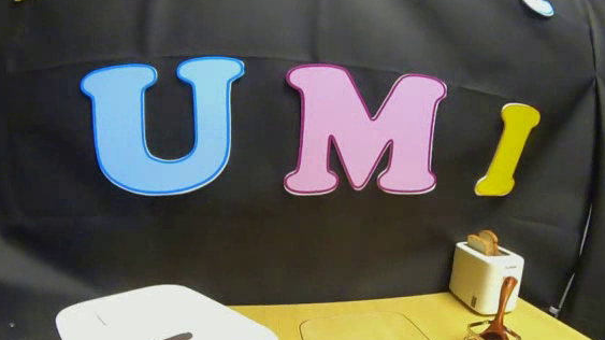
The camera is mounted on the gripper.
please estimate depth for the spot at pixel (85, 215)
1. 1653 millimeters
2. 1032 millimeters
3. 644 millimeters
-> 3. 644 millimeters
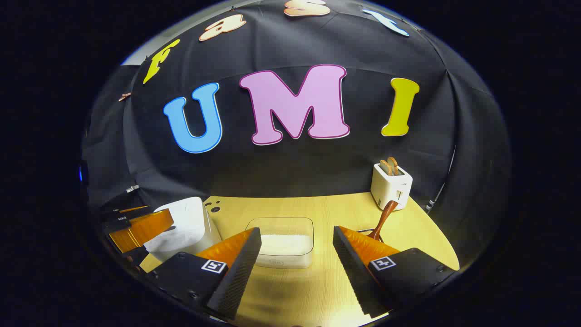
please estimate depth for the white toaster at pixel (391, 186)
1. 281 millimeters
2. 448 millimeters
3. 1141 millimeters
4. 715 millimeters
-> 2. 448 millimeters
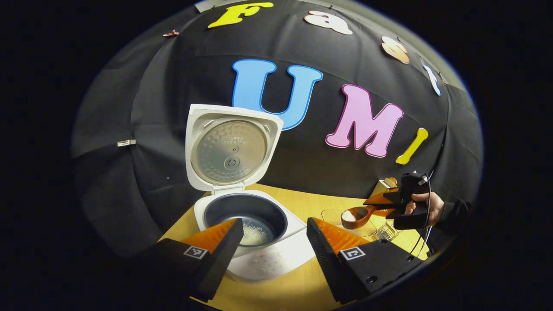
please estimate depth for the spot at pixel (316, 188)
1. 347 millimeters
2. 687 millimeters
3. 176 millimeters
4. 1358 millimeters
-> 2. 687 millimeters
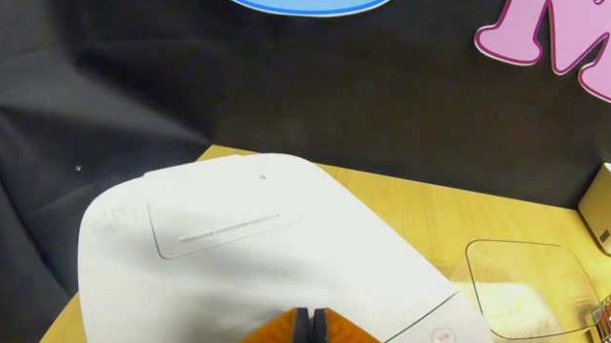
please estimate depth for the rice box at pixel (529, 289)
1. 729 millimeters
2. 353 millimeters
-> 2. 353 millimeters
